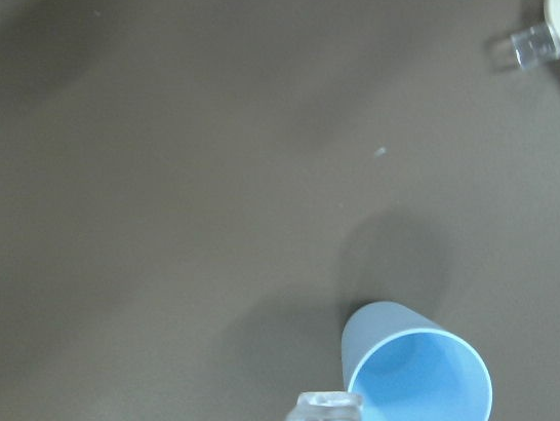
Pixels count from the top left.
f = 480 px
- Can you tell how far the surface at (x=266, y=372) is from the camera? Round it.
- 33 cm
- the camera and the surface at (x=73, y=281) more than 25 cm apart?
- yes
- Let me know the depth of the surface at (x=400, y=232). Round it.
- 32 cm
- Please tell me the depth of the surface at (x=290, y=371) as seen from the camera. Round it.
- 33 cm
- How far is the surface at (x=457, y=28) located from the surface at (x=73, y=281)? Round it.
- 30 cm
- I want to know how far the surface at (x=6, y=336) is from the camera. Round it.
- 32 cm
- Camera distance of the surface at (x=457, y=28)? Round it.
- 30 cm
